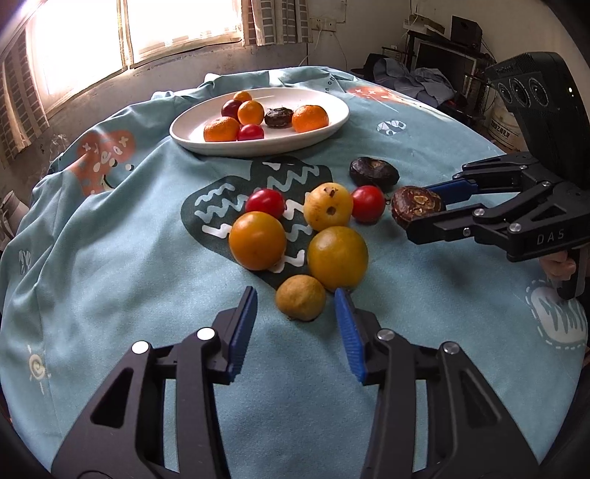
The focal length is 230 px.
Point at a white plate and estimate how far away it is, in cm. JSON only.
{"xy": [187, 127], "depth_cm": 28.3}
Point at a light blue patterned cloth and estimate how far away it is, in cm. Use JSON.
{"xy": [120, 255], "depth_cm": 15.1}
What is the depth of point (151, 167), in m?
0.23
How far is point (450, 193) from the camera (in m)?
0.14
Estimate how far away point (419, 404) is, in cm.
8.9
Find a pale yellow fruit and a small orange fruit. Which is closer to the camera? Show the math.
Pale yellow fruit: pixel (299, 298), depth ≈ 11.9 cm
Small orange fruit: pixel (308, 117), depth ≈ 24.2 cm
Compare the depths: 11.9 < 24.2
Answer: pale yellow fruit
